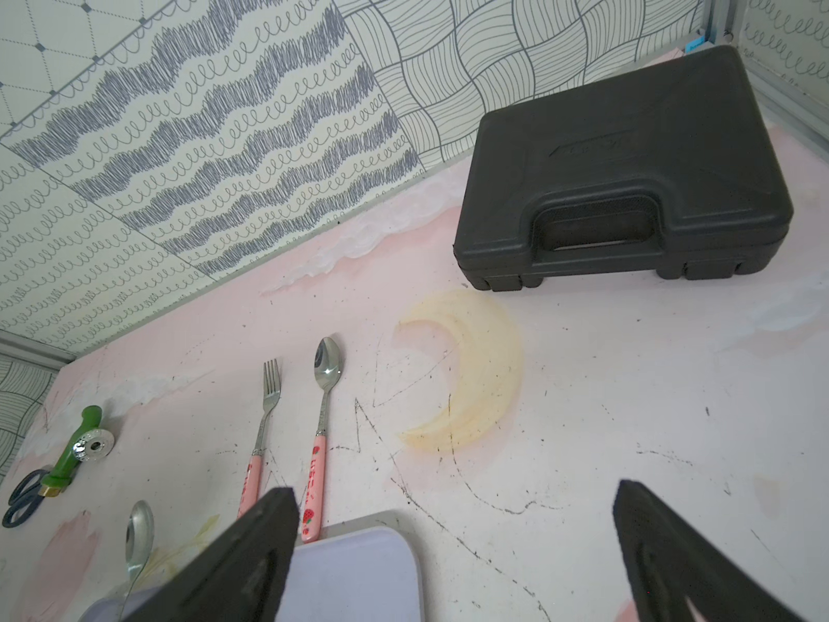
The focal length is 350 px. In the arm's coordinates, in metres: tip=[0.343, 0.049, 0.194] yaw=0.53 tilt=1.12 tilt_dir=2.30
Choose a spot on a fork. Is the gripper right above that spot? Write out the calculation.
Fork: pixel (271, 372)
Where the gripper would land: (557, 545)
Offset right in the image ~ -0.309 m
Offset up in the image ~ 0.166 m
Image right, in the arm's axes = (cos(yaw), sin(yaw)) = (cos(0.53), sin(0.53)) = (0.863, 0.506)
Image up, in the arm's axes = (-sin(yaw), cos(yaw)) = (-0.506, 0.863)
Move = offset right * image right + offset up * image up = -0.309 * (0.863, 0.506) + 0.166 * (-0.506, 0.863) = (-0.351, -0.013) m
Goal = tip + move = (0.343, 0.049) + (-0.351, -0.013) = (-0.008, 0.036) m
Distance to move = sqrt((-0.351)**2 + (-0.013)**2) = 0.351 m
Lined up (within 0.02 m)? 0.351 >= 0.02, so no
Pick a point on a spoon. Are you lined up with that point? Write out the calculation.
Spoon: pixel (329, 355)
Where the gripper would land: (557, 545)
Offset right in the image ~ -0.212 m
Offset up in the image ~ 0.164 m
Image right, in the arm's axes = (cos(yaw), sin(yaw)) = (cos(0.53), sin(0.53)) = (0.863, 0.506)
Image up, in the arm's axes = (-sin(yaw), cos(yaw)) = (-0.506, 0.863)
Move = offset right * image right + offset up * image up = -0.212 * (0.863, 0.506) + 0.164 * (-0.506, 0.863) = (-0.266, 0.034) m
Goal = tip + move = (0.343, 0.049) + (-0.266, 0.034) = (0.077, 0.083) m
Distance to move = sqrt((-0.266)**2 + 0.034**2) = 0.268 m
Lined up (within 0.02 m)? 0.268 >= 0.02, so no
